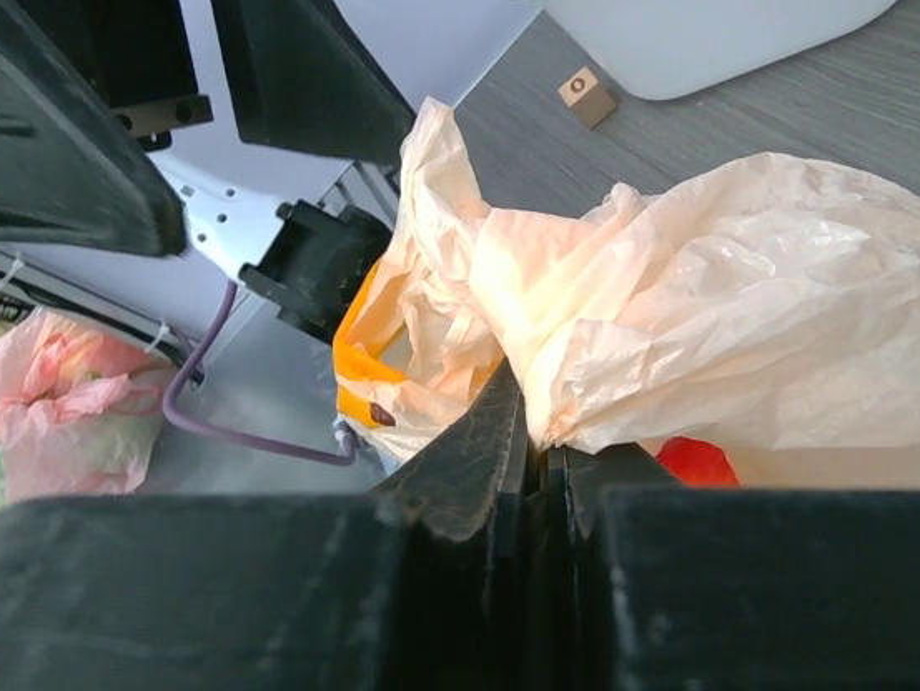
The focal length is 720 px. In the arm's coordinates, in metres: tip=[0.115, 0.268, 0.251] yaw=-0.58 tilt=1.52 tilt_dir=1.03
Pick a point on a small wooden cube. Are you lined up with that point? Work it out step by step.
Small wooden cube: at (586, 95)
Where the gripper would land if lowered vertically: (538, 375)
Gap right in the image ≈ -0.114 m, after correcting for the viewing angle (in raw pixels, the point is right of the landing spot)
Gap up in the image ≈ 0.375 m
Image right, in the arm's axes = (cos(yaw), sin(yaw)) = (cos(-0.58), sin(-0.58)) = (0.836, -0.548)
Image up, in the arm's axes = (-sin(yaw), cos(yaw)) = (0.548, 0.836)
Move = gap right * image right + gap up * image up = -0.114 * (0.836, -0.548) + 0.375 * (0.548, 0.836) = (0.110, 0.376) m
New position = tip + move = (0.115, 0.268) + (0.110, 0.376) = (0.225, 0.644) m
Length of the move = sqrt(0.110^2 + 0.376^2) = 0.392 m
Lined up (within 0.02 m)? 0.392 >= 0.02, so no
